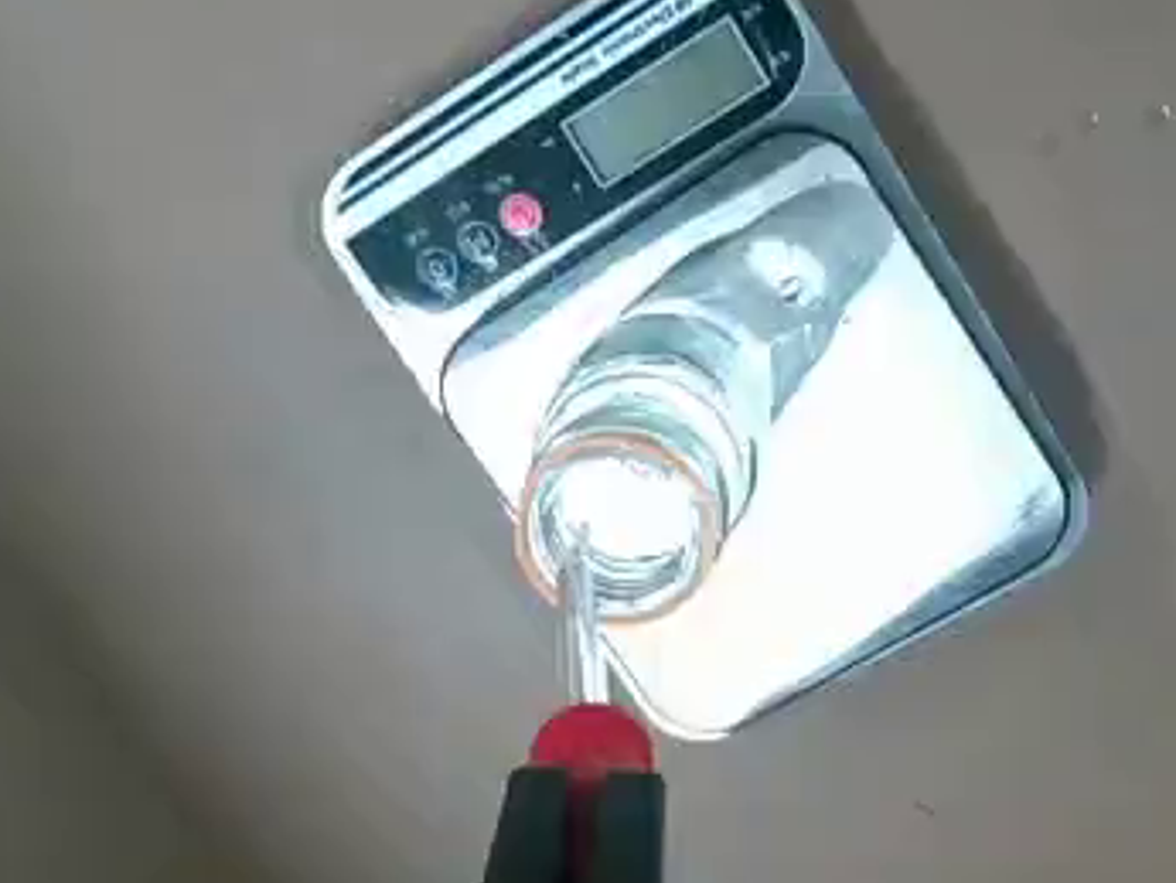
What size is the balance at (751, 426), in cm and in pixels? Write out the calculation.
Actual size ≈ 20.3 cm
Opposite edges: (518, 49), (891, 652)
Size in pixels = sqrt((891 - 518)^2 + (652 - 49)^2) = 709 px
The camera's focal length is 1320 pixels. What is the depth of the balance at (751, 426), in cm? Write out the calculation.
Depth = focal length * actual size / size in pixels = 1320 * 20.3 / 709 = 37.8 cm
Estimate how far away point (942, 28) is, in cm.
36.4
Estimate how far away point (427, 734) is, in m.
0.44
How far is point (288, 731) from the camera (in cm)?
44.1
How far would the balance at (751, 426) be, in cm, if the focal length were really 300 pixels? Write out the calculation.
Depth = focal length * actual size / size in pixels = 300 * 20.3 / 709 = 8.6 cm
